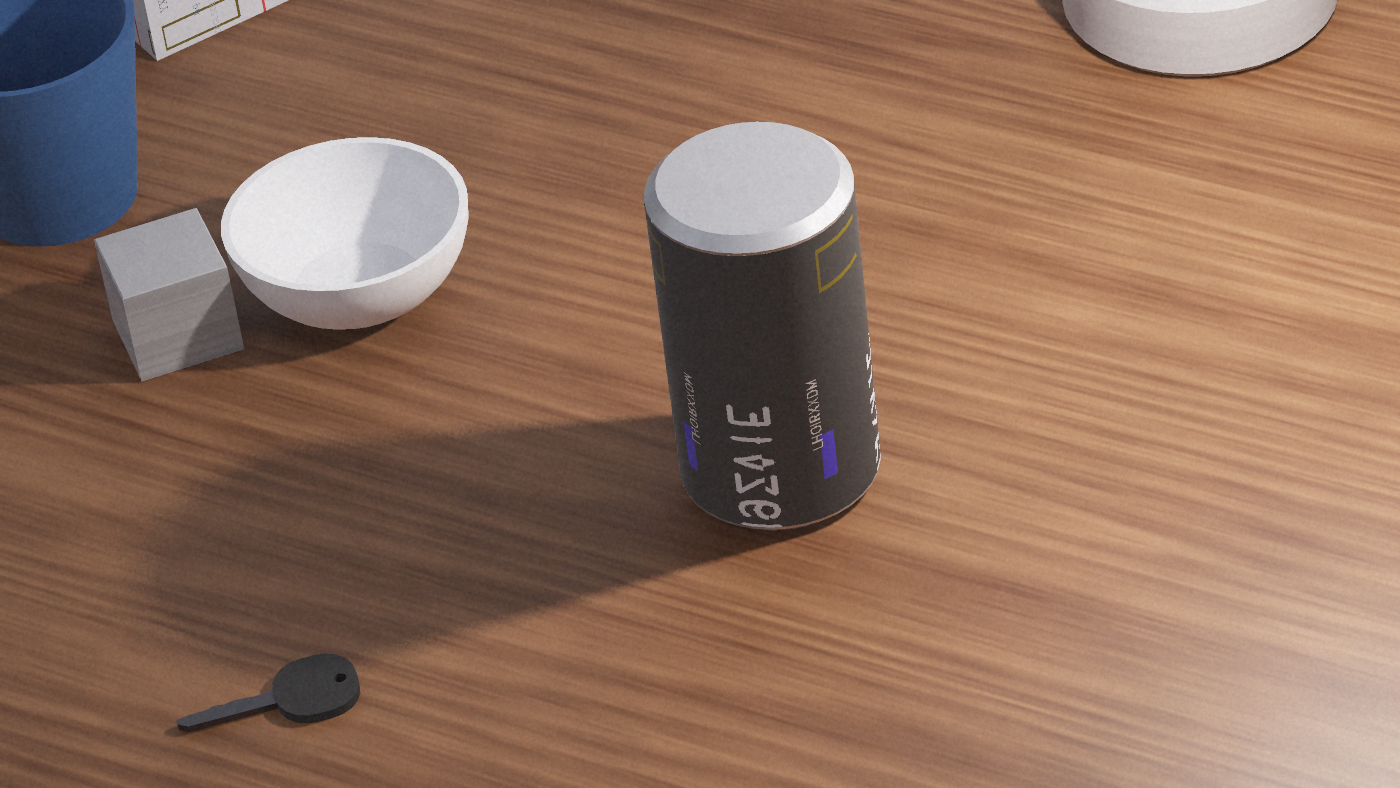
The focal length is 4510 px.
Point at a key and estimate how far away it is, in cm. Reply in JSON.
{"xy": [292, 694], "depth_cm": 142.2}
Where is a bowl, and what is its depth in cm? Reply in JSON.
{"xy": [347, 230], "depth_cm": 159.8}
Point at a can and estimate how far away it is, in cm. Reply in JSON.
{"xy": [764, 324], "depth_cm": 140.4}
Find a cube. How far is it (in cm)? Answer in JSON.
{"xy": [169, 294], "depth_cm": 153.7}
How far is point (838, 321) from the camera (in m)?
1.417
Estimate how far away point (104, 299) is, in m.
1.593
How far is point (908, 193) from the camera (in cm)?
159.4
